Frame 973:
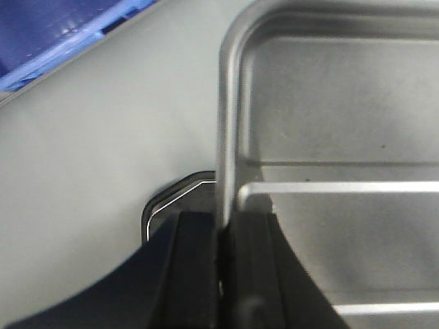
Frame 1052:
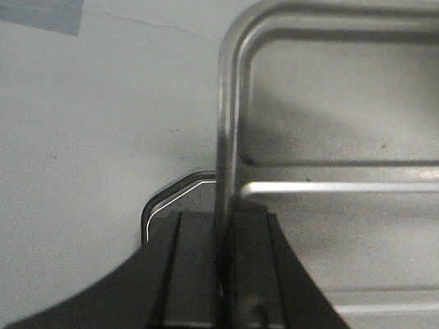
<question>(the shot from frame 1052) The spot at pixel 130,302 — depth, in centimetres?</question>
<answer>~7.0 centimetres.</answer>
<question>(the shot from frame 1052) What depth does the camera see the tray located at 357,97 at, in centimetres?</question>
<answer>~13.4 centimetres.</answer>
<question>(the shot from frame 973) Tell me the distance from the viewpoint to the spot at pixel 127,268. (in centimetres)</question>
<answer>~8.1 centimetres.</answer>
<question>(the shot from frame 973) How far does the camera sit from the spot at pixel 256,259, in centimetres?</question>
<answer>~8.5 centimetres.</answer>
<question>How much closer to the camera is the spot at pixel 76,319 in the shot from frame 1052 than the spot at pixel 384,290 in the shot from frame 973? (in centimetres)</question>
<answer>9.0 centimetres.</answer>
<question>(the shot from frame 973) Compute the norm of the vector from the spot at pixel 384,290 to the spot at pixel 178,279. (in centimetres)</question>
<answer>~10.3 centimetres.</answer>
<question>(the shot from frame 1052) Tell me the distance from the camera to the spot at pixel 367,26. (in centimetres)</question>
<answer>~12.7 centimetres.</answer>
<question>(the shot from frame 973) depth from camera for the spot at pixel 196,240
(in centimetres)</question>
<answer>~9.6 centimetres.</answer>
